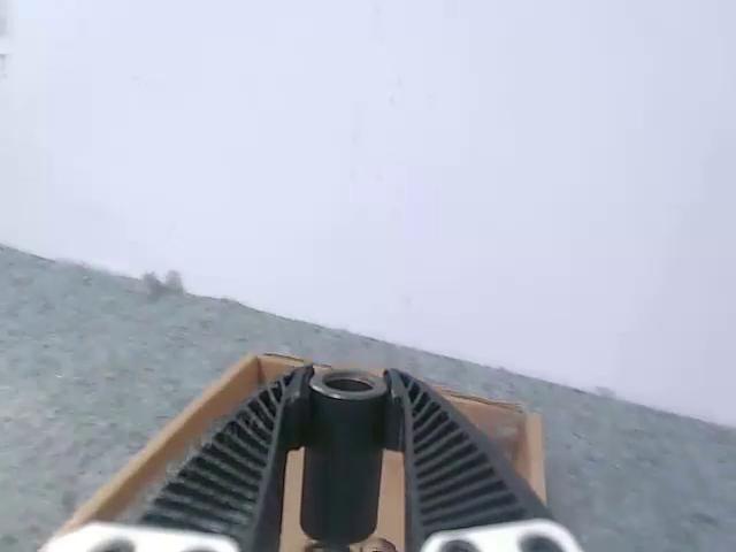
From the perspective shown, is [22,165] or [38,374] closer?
[38,374]

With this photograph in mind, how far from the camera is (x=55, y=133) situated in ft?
1.58

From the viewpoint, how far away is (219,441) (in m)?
0.10

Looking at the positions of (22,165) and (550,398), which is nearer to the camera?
(550,398)

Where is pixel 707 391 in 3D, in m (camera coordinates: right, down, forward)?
(0.251, 0.086, 0.378)

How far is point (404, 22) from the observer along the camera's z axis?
1.141 feet

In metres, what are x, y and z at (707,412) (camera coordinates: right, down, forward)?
(0.254, 0.103, 0.383)

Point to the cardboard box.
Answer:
[173, 443]

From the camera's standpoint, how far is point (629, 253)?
0.36m

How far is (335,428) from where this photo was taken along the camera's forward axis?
0.12m

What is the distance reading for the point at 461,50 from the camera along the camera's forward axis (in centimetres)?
34.2

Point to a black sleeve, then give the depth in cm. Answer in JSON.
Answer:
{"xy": [344, 455], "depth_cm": 11.7}

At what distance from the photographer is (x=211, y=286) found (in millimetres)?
479

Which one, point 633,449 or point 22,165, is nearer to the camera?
point 633,449

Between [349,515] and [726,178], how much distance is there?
32.3 centimetres

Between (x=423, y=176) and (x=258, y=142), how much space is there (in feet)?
0.45

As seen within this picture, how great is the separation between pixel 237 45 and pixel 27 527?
33.3 cm

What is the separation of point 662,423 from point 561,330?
8.8 centimetres

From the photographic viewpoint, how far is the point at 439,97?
1.165 ft
